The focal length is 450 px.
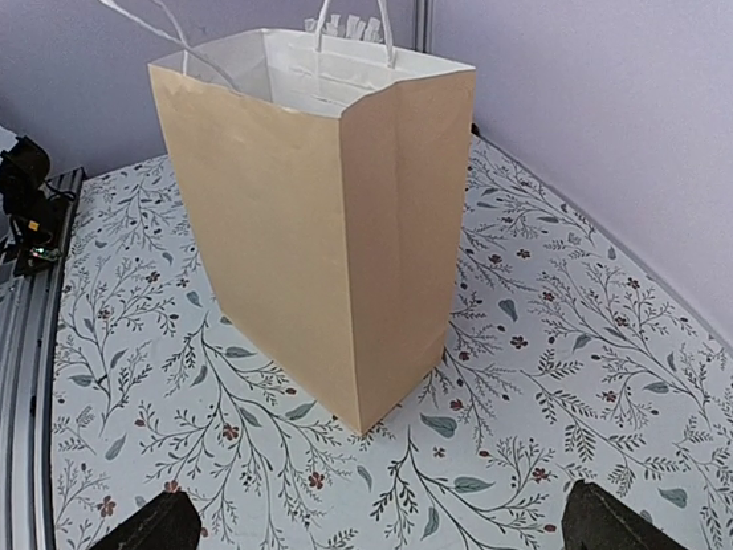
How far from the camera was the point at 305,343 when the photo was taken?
329 millimetres

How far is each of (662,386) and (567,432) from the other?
12.7cm

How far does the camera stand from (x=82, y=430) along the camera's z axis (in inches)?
13.95

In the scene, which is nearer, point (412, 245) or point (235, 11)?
point (412, 245)

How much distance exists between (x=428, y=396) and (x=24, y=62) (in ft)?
2.779

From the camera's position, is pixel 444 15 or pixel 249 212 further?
pixel 444 15

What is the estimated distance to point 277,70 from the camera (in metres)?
0.356

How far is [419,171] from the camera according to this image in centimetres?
24.6

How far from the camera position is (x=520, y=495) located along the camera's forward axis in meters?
0.315

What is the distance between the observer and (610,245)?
54.3 centimetres

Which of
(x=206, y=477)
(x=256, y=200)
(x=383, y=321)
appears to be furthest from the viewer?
(x=206, y=477)

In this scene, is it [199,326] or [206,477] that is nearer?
[206,477]

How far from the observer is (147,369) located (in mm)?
411

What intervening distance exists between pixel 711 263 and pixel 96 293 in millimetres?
749

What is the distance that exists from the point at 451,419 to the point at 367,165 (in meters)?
0.249

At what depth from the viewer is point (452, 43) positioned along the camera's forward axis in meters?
0.790

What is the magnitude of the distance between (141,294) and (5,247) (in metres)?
0.327

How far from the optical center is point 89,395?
1.261 ft

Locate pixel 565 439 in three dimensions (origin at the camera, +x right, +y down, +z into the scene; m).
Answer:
(0.172, 0.142, 0.348)

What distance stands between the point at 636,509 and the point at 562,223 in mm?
393

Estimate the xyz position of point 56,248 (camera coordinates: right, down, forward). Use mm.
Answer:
(-450, -42, 550)

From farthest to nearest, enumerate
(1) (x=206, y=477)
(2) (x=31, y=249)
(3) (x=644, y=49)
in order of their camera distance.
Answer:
(2) (x=31, y=249) → (3) (x=644, y=49) → (1) (x=206, y=477)

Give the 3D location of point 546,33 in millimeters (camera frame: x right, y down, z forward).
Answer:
(265, -359, 568)
